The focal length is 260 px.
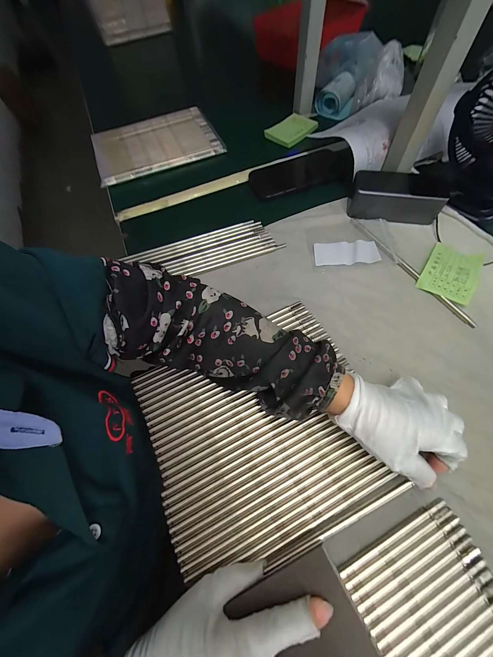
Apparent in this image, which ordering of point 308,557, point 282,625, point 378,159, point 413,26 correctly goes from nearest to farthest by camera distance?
point 282,625 → point 308,557 → point 378,159 → point 413,26

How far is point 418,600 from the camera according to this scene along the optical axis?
219 millimetres

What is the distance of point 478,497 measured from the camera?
0.832 feet

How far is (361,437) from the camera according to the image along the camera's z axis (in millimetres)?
225

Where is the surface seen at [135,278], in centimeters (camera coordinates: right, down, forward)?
(-9.8, -4.4, 23.3)

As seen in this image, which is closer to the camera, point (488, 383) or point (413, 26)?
point (488, 383)

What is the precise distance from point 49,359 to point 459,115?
0.565 metres

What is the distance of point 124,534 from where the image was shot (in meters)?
0.240

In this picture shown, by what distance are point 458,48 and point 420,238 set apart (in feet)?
0.688

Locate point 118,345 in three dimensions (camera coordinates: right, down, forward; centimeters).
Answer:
(-11.2, 1.5, 23.2)

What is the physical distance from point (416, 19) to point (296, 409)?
1.164 m

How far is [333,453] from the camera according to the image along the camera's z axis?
0.271 metres

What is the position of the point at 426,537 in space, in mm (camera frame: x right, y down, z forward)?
(162, 189, 238)

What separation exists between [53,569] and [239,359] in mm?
189

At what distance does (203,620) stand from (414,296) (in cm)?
39.9

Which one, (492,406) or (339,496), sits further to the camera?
(492,406)

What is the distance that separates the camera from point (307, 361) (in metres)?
0.234

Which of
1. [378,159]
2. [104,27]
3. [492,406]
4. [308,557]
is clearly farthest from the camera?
[104,27]

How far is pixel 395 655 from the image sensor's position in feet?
0.675

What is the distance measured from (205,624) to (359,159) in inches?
22.60

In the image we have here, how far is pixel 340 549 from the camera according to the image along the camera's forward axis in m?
0.240

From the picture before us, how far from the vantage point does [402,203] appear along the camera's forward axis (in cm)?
40.0

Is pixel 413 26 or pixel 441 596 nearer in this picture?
pixel 441 596
